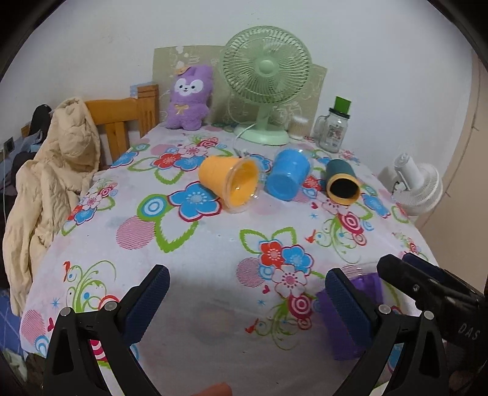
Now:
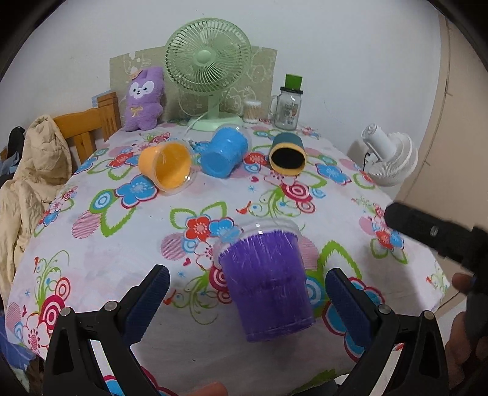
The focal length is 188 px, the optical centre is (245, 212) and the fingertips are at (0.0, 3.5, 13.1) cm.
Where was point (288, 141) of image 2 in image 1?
[346, 172]
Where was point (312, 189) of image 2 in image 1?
[362, 221]
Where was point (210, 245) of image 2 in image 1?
[286, 273]
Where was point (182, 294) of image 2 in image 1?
[265, 322]
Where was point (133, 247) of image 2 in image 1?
[203, 269]
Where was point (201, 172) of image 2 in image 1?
[264, 191]
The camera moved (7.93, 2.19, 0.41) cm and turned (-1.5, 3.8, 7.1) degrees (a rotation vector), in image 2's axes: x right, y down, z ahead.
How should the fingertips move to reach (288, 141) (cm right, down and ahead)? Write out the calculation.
In image 1: (346, 172)
Lens distortion: too large to triangulate
Depth ~ 31.1 cm
Right of the camera ~ 7.6 cm
Down from the camera ~ -12.6 cm
Offset = (right, down, depth) - fingertips = (7.6, -12.6, 31.1) - (0.0, 3.5, 13.1) = (7.6, -16.1, 18.0) cm
Between the fingers? no
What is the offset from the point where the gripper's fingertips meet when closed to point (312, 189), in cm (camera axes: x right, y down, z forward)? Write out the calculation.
In image 1: (362, 221)
Lens distortion: too large to triangulate
Depth ~ 29.9 cm
Right of the camera ~ 11.1 cm
Down from the camera ~ -3.9 cm
Offset = (right, down, depth) - fingertips = (11.1, -3.9, 29.9) - (0.0, 3.5, 13.1) = (11.1, -7.4, 16.8) cm
Between the fingers? no
